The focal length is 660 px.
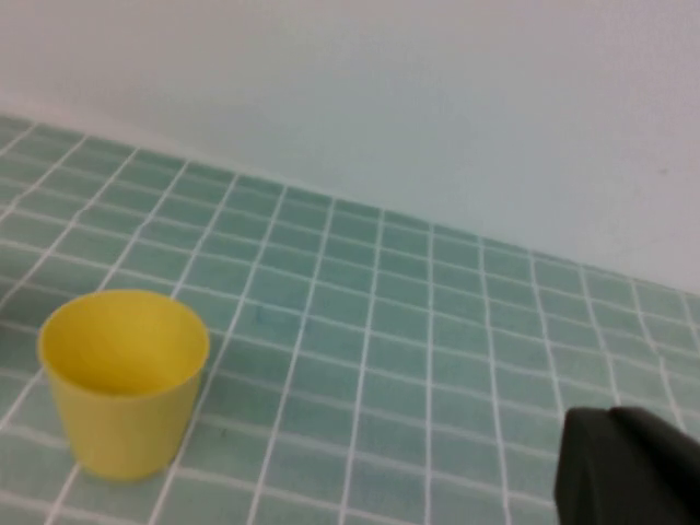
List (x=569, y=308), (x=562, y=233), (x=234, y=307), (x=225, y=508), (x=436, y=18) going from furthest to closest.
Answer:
(x=562, y=233), (x=569, y=308), (x=436, y=18), (x=234, y=307), (x=225, y=508)

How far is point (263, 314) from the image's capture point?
0.49 meters

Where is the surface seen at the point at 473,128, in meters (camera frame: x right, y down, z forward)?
(0.117, -0.128, 0.591)

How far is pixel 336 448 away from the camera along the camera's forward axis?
0.41 m

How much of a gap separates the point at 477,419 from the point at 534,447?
0.133 feet

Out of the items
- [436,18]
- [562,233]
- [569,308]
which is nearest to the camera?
[436,18]

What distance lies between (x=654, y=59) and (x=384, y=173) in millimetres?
243

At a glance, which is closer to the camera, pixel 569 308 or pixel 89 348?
pixel 89 348

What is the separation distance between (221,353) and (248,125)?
0.26 m

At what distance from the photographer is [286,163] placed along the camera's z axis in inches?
25.17

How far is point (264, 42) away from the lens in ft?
1.89

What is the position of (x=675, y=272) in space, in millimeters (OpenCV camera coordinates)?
(320, 1, 641)

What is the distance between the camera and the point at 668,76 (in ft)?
1.77

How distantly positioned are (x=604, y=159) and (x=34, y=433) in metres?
0.49

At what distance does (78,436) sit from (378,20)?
39.8cm

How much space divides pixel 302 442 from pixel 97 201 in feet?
0.94

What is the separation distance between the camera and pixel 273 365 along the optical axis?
0.45 meters

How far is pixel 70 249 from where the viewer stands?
498 mm

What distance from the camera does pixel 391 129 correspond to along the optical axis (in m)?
0.60

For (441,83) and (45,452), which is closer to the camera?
(45,452)

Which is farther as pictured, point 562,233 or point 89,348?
point 562,233

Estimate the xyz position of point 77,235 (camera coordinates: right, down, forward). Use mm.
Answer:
(-204, -28, 514)

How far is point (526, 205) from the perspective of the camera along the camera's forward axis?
0.62 m
